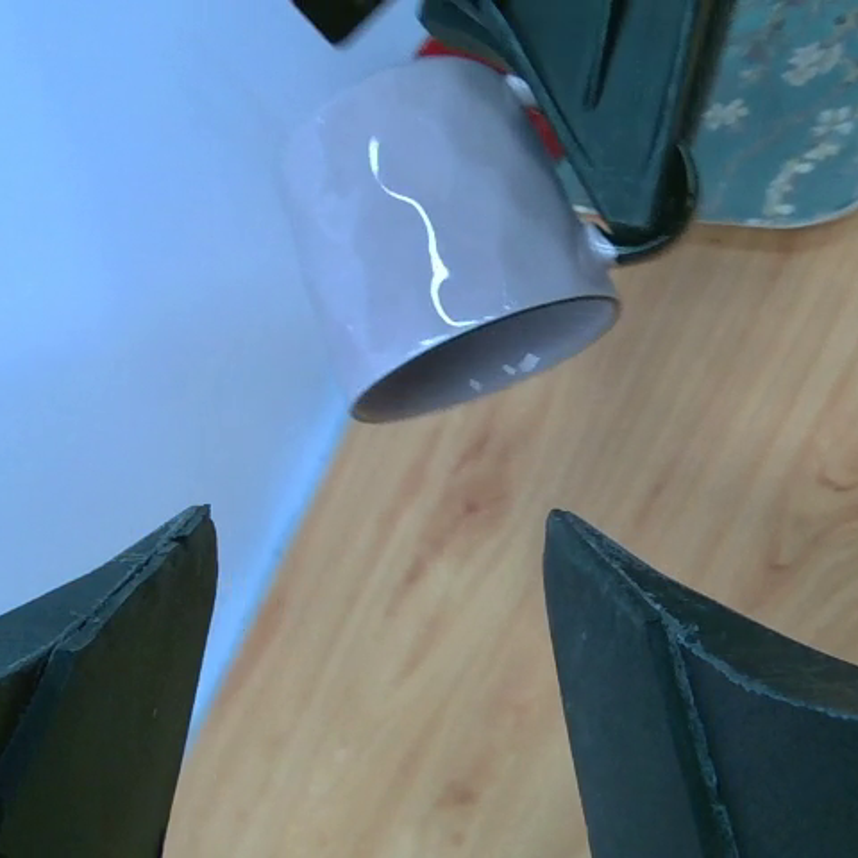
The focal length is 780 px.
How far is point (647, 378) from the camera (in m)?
0.397
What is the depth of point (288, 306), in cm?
56.5
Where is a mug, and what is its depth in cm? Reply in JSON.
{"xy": [453, 260], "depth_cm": 20.4}
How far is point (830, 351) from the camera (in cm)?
33.2
